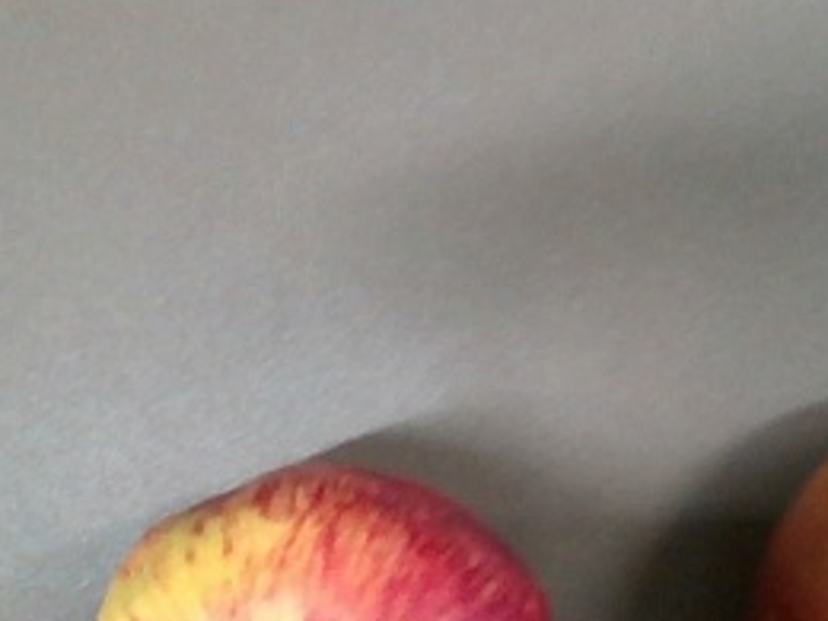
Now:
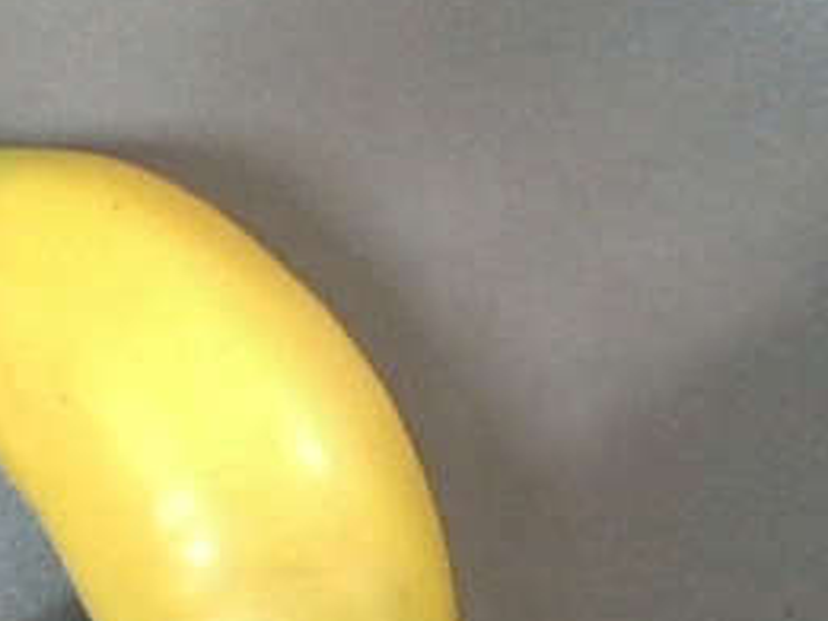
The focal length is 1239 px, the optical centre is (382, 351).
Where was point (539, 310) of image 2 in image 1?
out of view
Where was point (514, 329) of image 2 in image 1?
out of view
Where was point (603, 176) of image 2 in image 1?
out of view
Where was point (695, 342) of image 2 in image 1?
out of view
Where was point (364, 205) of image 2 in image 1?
out of view
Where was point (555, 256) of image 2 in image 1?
out of view
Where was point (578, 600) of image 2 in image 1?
out of view
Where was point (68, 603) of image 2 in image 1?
out of view
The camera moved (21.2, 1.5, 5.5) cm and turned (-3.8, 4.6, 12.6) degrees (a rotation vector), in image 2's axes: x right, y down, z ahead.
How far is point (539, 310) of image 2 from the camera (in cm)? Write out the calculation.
In image 1: out of view, so can't triangulate
Depth by eye: about 15.3 cm
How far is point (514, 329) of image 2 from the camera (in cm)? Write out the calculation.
In image 1: out of view, so can't triangulate
Depth by eye: about 15.3 cm
